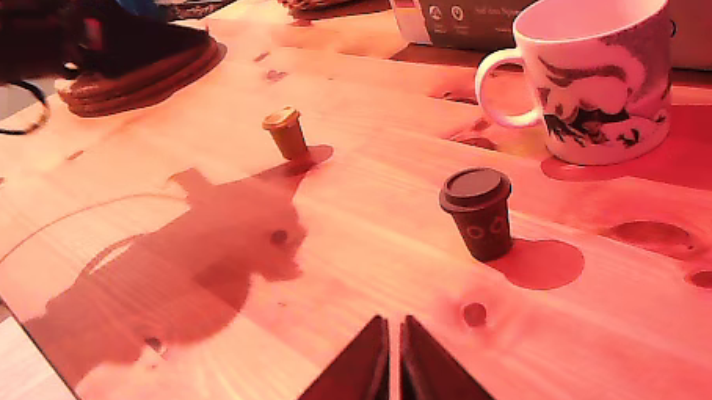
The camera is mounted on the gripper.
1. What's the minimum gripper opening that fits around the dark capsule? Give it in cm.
3.0
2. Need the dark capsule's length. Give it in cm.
4.8
